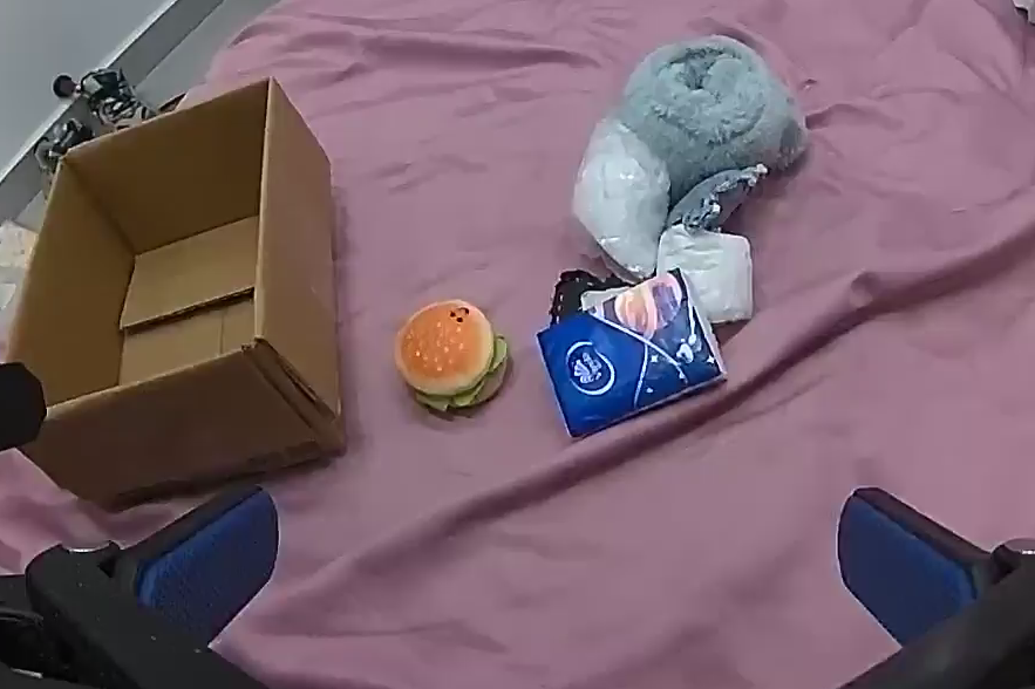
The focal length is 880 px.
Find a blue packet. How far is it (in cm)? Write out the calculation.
Pixel: (632, 352)
Opposite edges: (552, 383), (704, 322)
Size in the image = √((704 − 552)² + (383 − 322)²) = 164 px
True size ≈ 7.1 cm
Depth = focal length × true size ÷ size in the image = 880 × 7.1 ÷ 164 = 38.1 cm
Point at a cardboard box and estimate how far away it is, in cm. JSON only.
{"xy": [176, 315], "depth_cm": 49.3}
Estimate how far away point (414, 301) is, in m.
0.462
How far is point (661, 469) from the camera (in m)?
0.365
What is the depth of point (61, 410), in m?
0.348
